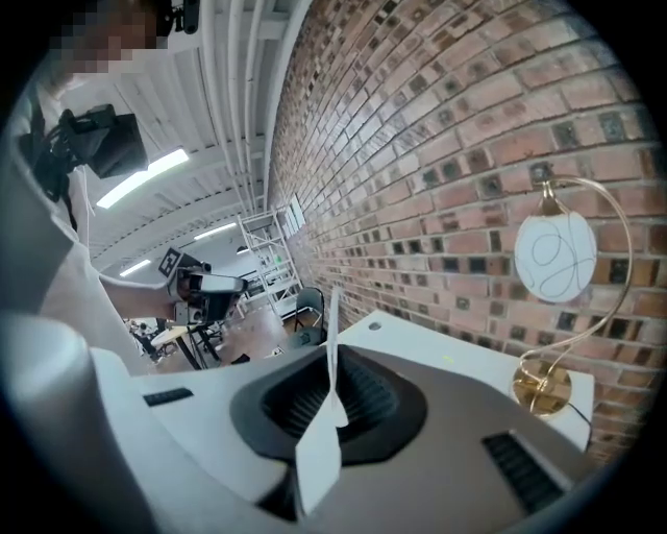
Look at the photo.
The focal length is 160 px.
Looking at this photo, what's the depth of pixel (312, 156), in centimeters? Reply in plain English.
From the viewpoint of this photo, pixel (312, 156) is 82.5 cm away.
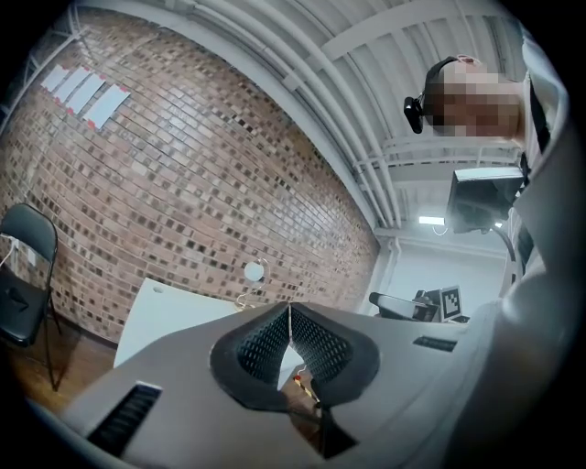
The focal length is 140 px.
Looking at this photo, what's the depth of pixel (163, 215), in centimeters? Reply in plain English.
From the viewpoint of this photo, pixel (163, 215) is 63.8 cm away.
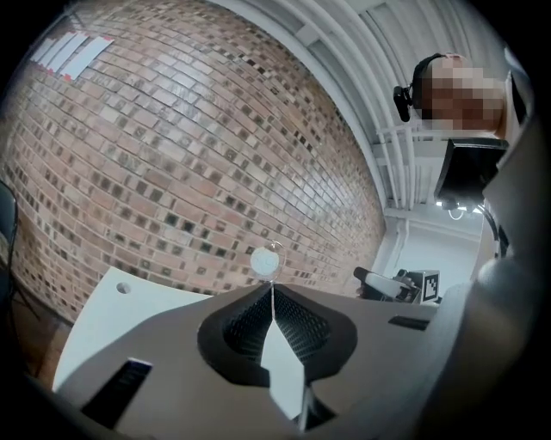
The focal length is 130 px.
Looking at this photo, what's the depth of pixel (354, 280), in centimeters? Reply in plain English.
From the viewpoint of this photo, pixel (354, 280) is 184.1 cm away.
